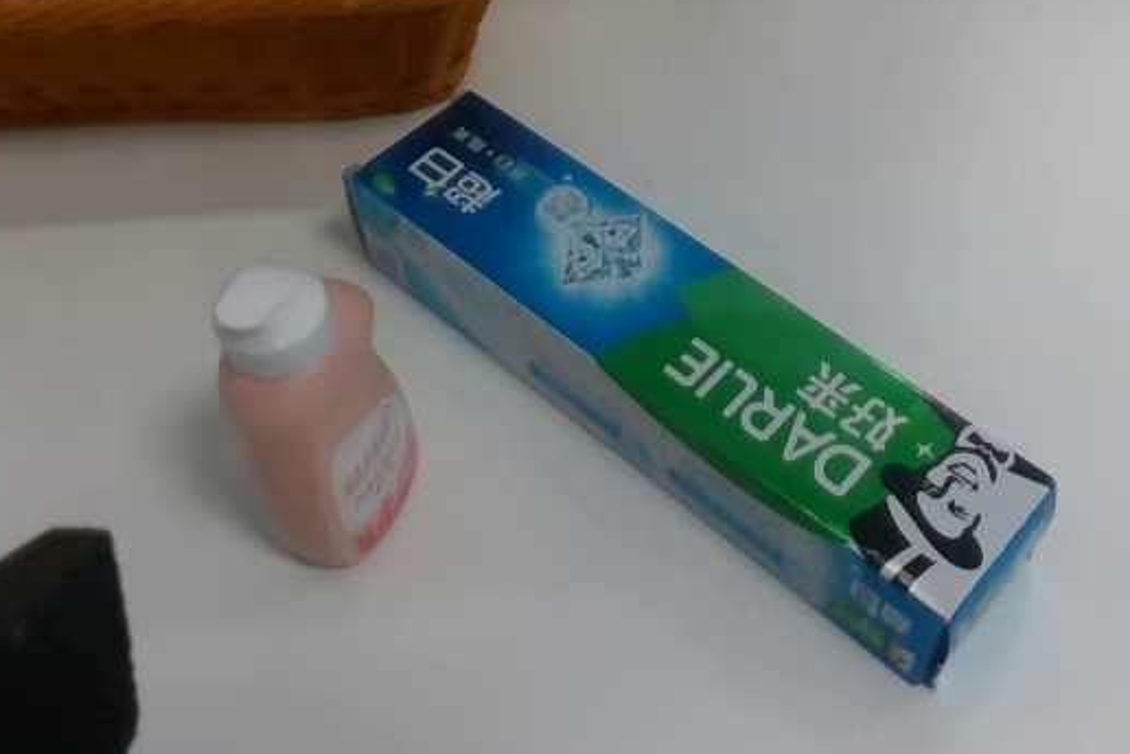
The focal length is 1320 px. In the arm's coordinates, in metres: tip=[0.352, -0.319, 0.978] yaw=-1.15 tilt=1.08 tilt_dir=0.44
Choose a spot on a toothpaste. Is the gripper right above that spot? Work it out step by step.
Toothpaste: pixel (697, 362)
Spot straight below the gripper: below the picture
Error right in the picture ≈ 0.006 m
Error up in the picture ≈ 0.178 m
Picture right, in the arm's axes = (cos(yaw), sin(yaw)) = (cos(-1.15), sin(-1.15)) = (0.408, -0.913)
Picture up, in the arm's axes = (-sin(yaw), cos(yaw)) = (0.913, 0.408)
Move = error right × picture right + error up × picture up = 0.006 × (0.408, -0.913) + 0.178 × (0.913, 0.408) = (0.165, 0.067) m
Target = tip + move = (0.352, -0.319) + (0.165, 0.067) = (0.517, -0.252) m
Distance to move = √(0.165² + 0.067²) = 0.178 m
Lined up (within 0.02 m)? 0.178 ≥ 0.02, so no
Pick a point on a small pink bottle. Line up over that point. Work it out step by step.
Small pink bottle: pixel (309, 417)
Spot straight below the gripper: below the picture
Error right in the picture ≈ -0.094 m
Error up in the picture ≈ 0.138 m
Picture right, in the arm's axes = (cos(yaw), sin(yaw)) = (cos(-1.15), sin(-1.15)) = (0.408, -0.913)
Picture up, in the arm's axes = (-sin(yaw), cos(yaw)) = (0.913, 0.408)
Move = error right × picture right + error up × picture up = -0.094 × (0.408, -0.913) + 0.138 × (0.913, 0.408) = (0.088, 0.142) m
Target = tip + move = (0.352, -0.319) + (0.088, 0.142) = (0.440, -0.177) m
Distance to move = √(0.088² + 0.142²) = 0.167 m
Lined up before moving (within 0.02 m)? 0.167 ≥ 0.02, so no
